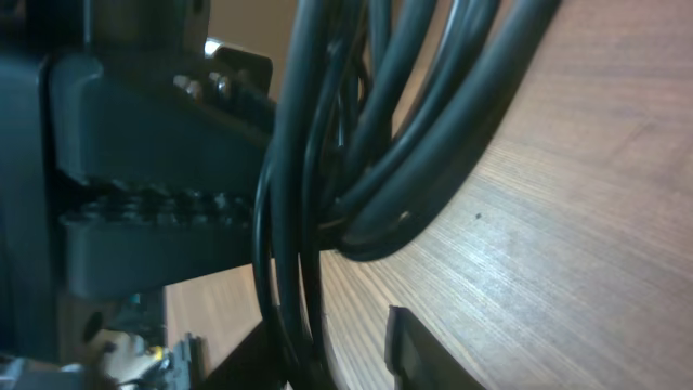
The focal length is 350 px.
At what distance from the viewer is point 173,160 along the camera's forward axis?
0.068m

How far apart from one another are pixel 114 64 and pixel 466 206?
30.2 centimetres

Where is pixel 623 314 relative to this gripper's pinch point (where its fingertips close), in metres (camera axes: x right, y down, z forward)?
(0.166, 0.036, 0.110)

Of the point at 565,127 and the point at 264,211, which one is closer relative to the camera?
the point at 264,211

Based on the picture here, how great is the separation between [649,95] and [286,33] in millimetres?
618

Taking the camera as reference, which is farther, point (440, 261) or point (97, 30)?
point (440, 261)

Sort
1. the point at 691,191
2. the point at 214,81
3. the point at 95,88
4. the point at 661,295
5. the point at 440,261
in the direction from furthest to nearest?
the point at 440,261 > the point at 691,191 > the point at 661,295 > the point at 214,81 > the point at 95,88

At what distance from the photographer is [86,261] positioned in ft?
0.230

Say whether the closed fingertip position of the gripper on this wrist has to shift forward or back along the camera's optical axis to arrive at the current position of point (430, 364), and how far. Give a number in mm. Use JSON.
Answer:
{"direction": "back", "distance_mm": 32}

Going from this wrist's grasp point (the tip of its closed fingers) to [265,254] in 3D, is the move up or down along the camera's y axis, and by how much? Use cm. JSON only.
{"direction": "up", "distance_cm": 2.1}

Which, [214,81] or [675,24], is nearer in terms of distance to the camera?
[214,81]

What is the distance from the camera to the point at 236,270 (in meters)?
0.484

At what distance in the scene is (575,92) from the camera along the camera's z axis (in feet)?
1.068

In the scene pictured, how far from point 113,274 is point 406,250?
0.281 meters

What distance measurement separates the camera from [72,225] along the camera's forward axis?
0.067 meters

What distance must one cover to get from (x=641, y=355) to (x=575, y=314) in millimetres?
36

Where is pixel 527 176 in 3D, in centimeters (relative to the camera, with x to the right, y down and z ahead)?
(15.9, -1.6, 30.1)

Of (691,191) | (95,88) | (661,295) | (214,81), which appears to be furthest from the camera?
(691,191)

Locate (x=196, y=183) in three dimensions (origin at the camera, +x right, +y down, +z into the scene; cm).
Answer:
(-3.0, -0.2, 7.2)

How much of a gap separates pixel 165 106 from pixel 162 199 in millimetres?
22

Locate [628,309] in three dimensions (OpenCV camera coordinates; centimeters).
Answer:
(16.9, 6.8, 20.5)

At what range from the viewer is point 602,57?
1.089 feet

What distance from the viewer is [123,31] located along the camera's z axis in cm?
7.4

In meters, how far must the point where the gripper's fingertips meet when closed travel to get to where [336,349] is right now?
0.238

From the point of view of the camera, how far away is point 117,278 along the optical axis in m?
0.073

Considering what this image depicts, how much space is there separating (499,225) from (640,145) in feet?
0.380

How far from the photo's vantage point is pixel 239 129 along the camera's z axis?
72 millimetres
